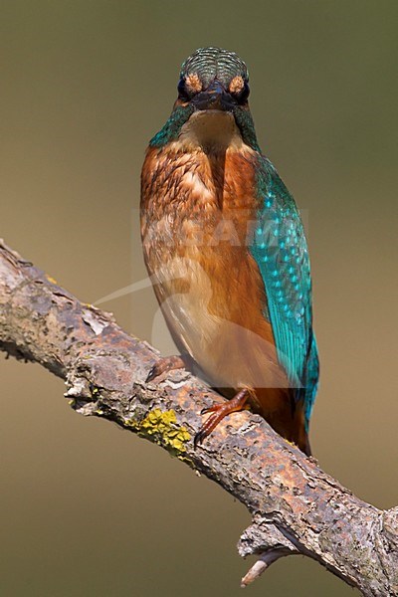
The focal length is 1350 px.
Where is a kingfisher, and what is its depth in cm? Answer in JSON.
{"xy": [230, 253], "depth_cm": 41.2}
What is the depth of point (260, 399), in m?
0.426
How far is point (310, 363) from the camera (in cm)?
44.6
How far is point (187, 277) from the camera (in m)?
0.412
